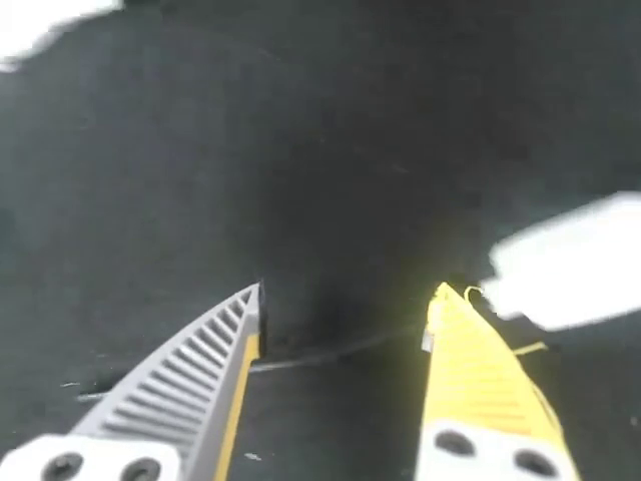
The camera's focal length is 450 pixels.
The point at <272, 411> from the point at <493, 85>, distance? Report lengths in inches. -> roughly 5.3 in
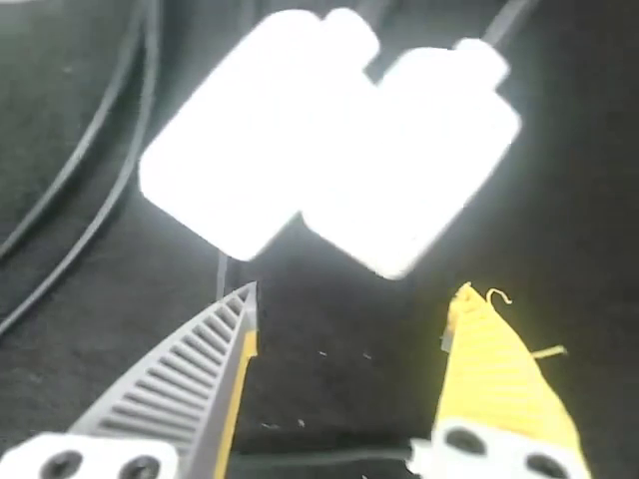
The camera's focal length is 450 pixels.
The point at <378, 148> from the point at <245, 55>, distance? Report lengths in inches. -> roughly 1.4 in
